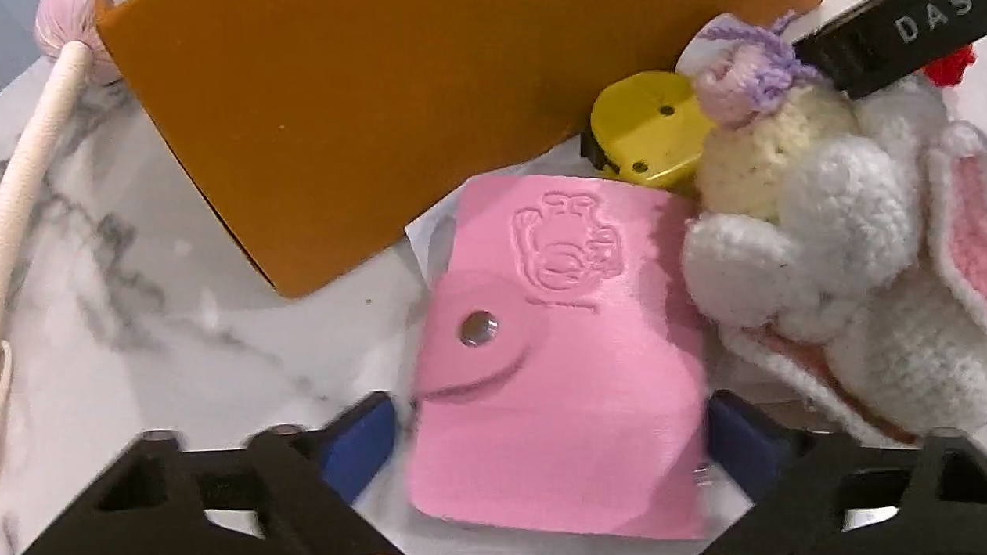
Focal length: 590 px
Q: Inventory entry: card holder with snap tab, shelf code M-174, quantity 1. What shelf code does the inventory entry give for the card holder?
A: M-174
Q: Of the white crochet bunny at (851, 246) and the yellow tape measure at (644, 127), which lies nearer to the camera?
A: white crochet bunny
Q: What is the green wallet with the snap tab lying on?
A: The wallet is pink, not green, and it lies on a white marble-patterned surface.
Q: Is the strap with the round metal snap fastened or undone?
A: Fastened shut
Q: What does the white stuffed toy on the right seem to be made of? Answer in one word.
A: Yarn
